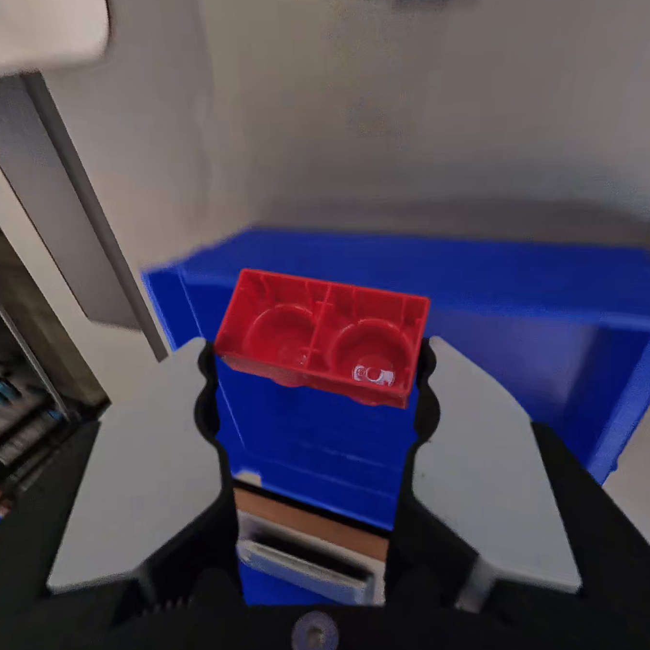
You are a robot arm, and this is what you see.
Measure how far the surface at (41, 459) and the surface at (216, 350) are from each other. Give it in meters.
3.443
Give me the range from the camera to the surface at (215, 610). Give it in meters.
0.047
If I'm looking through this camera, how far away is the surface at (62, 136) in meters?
0.345
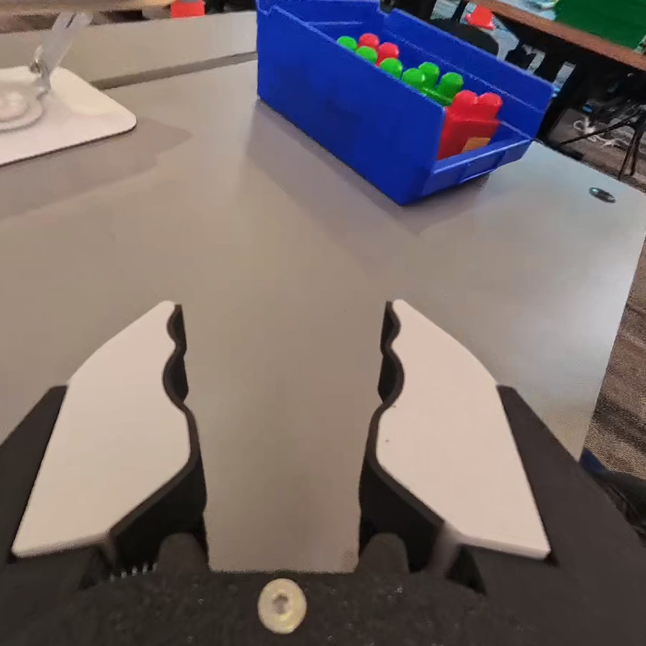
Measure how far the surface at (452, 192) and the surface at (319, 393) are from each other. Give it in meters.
0.328
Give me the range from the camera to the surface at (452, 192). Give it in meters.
0.473
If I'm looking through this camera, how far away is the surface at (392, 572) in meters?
0.056
